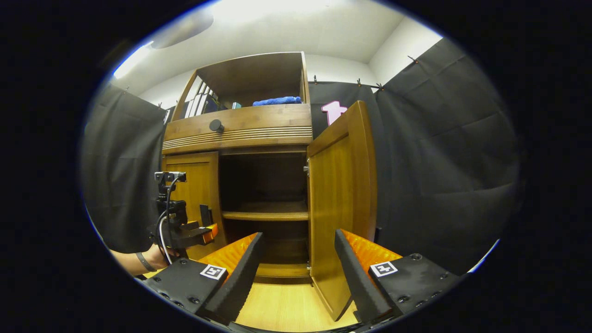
**distance camera the spot at <219, 132>
[inches]**
15.0

**In this image, which is closer: the spot at <268, 76> or the spot at <177, 165>?**
spot at <177, 165>

**How much distance lies between the spot at <363, 179> and the spot at <268, 76>, point to point? [inches]**
28.3

**camera to the spot at <264, 91> distance pls
[inches]**
28.5

**Less than 100 inches between the lens and the spot at <320, 61>?**
Yes

**I want to know how far the spot at <219, 132> is from the spot at <320, 61>. [inches]**
53.2

**In terms of distance from the camera, does the spot at <271, 210> exceed the spot at <363, 179>?**
Yes

